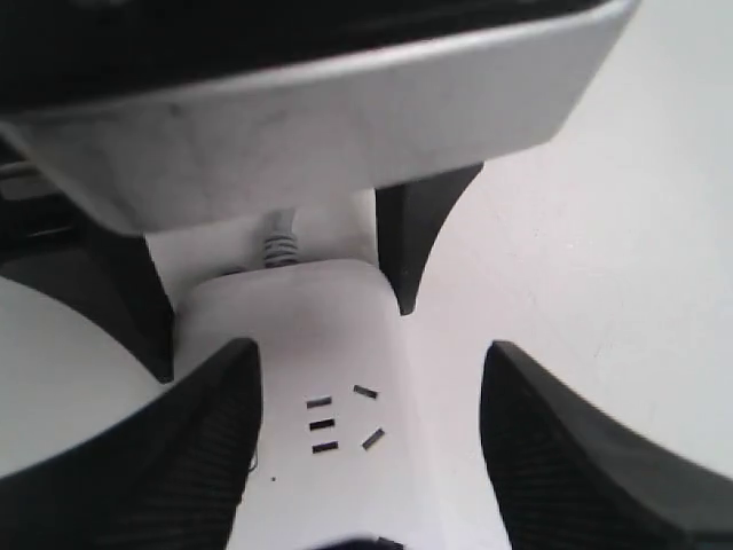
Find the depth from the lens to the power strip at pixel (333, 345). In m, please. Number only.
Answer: 0.174
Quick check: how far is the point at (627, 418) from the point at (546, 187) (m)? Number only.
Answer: 0.092
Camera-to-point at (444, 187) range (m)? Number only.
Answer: 0.148
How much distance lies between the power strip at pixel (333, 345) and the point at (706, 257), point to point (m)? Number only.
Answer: 0.156
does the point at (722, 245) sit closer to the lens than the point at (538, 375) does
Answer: nope
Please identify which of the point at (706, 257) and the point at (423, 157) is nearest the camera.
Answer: point at (423, 157)
